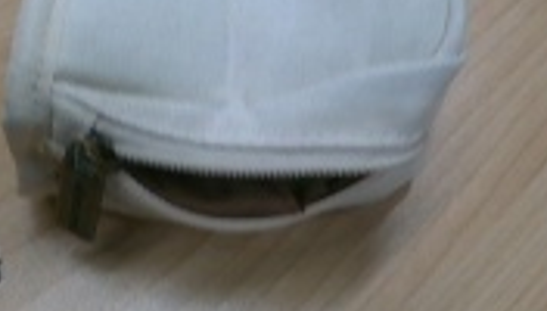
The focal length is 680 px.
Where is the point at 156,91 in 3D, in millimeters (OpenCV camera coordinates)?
(-24, -13, 137)

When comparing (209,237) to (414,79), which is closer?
(414,79)

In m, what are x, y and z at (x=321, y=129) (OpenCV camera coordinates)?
(0.010, -0.005, 0.136)

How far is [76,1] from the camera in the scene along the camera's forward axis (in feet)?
0.456

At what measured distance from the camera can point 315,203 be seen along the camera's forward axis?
5.82 inches

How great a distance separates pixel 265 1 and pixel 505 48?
0.309 ft

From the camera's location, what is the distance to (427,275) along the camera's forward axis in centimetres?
16.6

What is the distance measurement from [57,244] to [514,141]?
0.409ft

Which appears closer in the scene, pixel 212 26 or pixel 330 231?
pixel 212 26

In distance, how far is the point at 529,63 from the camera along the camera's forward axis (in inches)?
8.04

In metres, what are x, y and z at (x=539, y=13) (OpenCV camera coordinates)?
(0.084, -0.045, 0.216)

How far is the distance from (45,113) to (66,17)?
2.1 centimetres

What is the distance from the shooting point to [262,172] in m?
0.134

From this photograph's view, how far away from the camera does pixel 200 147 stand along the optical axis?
5.24 inches

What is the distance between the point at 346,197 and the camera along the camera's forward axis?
155 mm

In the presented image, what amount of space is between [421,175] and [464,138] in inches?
0.74

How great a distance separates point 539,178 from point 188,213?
3.95 inches

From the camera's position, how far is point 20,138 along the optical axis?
0.135 m

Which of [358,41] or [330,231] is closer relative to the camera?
[358,41]

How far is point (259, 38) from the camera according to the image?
5.60 inches
